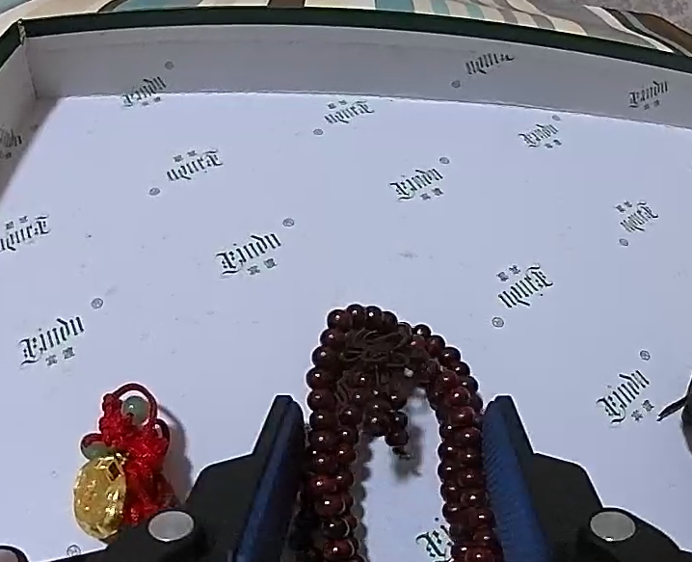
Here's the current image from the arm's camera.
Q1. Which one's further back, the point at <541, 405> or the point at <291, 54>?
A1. the point at <291, 54>

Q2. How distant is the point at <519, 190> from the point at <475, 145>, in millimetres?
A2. 25 mm

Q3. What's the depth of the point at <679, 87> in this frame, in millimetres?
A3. 212 mm

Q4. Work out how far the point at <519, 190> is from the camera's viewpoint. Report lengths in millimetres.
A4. 190 mm

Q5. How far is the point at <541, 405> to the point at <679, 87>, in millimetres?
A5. 162 mm

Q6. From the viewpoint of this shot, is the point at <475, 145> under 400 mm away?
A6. yes

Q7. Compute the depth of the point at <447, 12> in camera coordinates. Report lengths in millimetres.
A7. 251 mm

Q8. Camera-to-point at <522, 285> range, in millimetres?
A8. 164 mm

